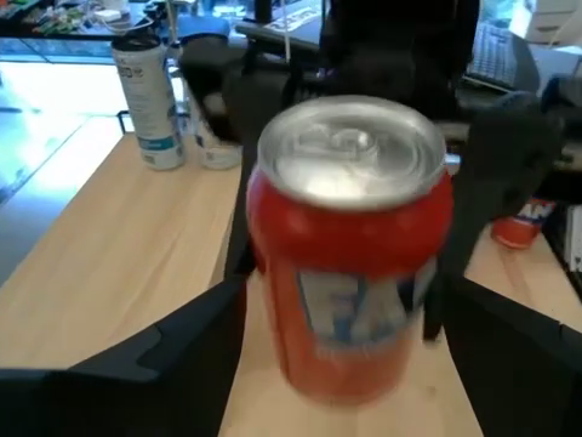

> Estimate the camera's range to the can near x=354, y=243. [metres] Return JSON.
{"value_m": 0.101}
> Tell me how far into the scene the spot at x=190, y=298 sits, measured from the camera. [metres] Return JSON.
{"value_m": 0.369}
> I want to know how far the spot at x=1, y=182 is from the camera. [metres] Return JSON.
{"value_m": 2.135}
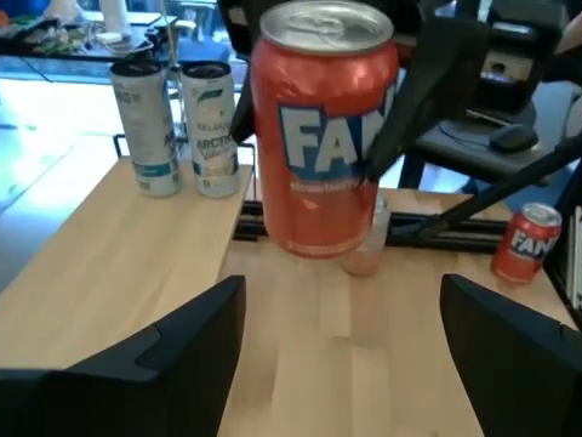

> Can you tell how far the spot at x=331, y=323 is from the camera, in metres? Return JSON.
{"value_m": 0.536}
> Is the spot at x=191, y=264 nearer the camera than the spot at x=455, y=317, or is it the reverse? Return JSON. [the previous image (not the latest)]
{"value": "spot at x=455, y=317"}
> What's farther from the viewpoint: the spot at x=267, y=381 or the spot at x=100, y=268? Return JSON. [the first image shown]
{"value": "spot at x=267, y=381"}
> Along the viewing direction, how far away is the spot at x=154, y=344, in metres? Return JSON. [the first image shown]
{"value_m": 0.067}
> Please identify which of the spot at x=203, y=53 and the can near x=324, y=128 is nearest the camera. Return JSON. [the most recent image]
{"value": "can near x=324, y=128"}
